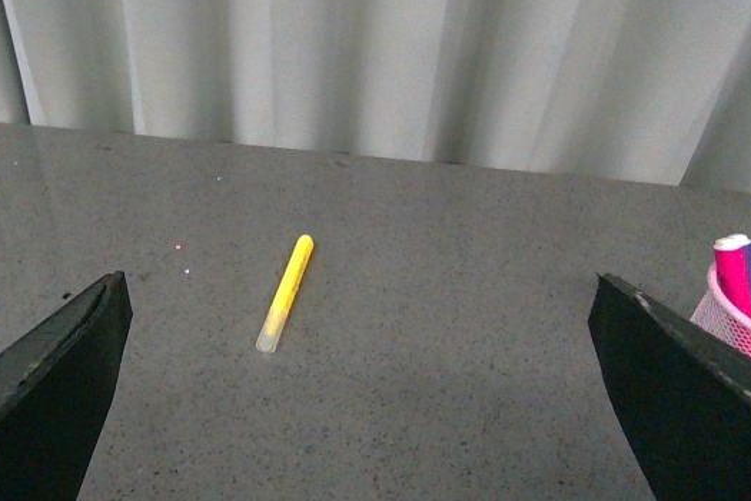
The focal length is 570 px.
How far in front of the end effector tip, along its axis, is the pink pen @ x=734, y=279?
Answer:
approximately 8.2 inches
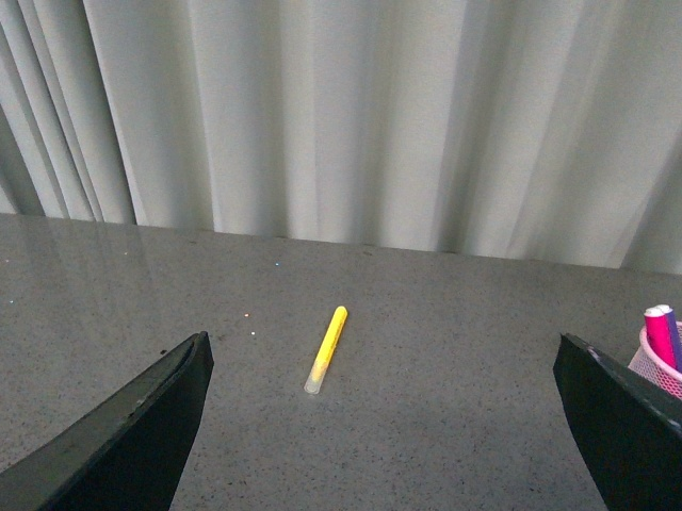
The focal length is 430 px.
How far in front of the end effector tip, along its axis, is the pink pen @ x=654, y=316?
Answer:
approximately 8.5 inches
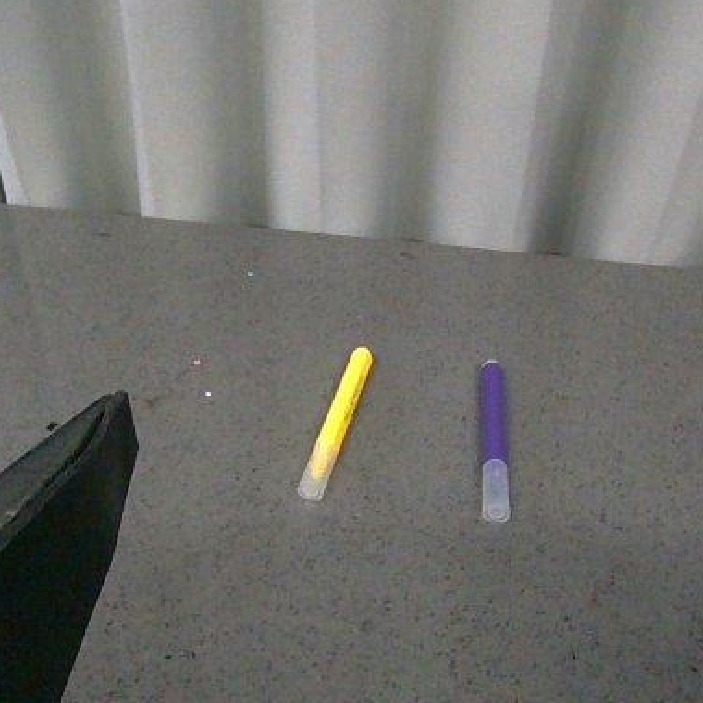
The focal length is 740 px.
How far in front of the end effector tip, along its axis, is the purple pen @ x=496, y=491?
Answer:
approximately 9.0 inches
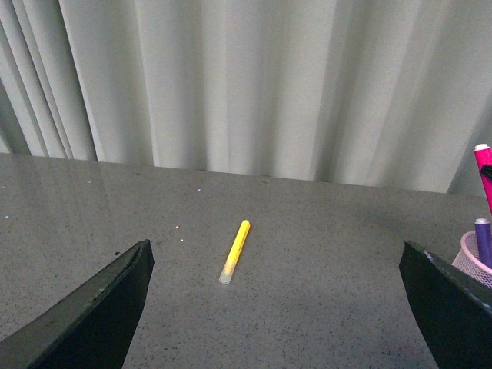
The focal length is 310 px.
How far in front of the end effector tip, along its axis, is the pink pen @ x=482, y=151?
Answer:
approximately 8.5 inches
